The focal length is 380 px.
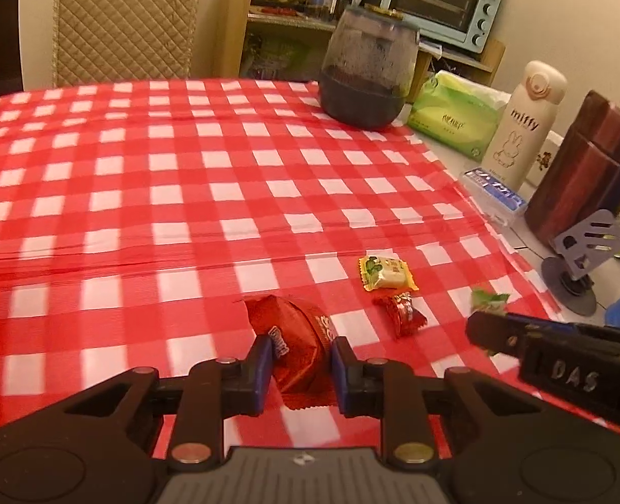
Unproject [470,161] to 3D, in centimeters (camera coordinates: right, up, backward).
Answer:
(24.8, 13.9, -53.7)

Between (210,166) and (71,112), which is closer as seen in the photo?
(210,166)

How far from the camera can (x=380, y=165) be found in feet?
1.447

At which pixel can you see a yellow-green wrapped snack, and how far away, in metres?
(387, 272), 0.292 metres

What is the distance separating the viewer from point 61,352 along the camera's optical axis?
0.193m

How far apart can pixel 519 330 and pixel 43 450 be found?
0.181m

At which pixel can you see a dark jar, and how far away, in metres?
(366,67), 0.453 metres

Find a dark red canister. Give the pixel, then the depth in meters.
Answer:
(588,169), 0.350 meters

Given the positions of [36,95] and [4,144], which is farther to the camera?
[36,95]

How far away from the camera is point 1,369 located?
16.9 centimetres

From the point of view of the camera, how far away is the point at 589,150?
34.2 centimetres

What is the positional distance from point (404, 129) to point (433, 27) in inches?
31.88

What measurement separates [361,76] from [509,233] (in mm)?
275

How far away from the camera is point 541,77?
0.368m

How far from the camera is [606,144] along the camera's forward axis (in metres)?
0.323

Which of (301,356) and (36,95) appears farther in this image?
(36,95)

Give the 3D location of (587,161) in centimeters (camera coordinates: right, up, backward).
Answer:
(32.6, 10.6, -34.8)

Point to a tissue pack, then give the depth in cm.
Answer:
(458, 113), 53.0 cm

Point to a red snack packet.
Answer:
(295,342)

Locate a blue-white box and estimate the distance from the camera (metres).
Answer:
(496, 195), 0.407 metres

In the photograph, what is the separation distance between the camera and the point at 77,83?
88.6 cm

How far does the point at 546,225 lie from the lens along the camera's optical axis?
41.3cm

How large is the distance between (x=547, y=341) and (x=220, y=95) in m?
0.517
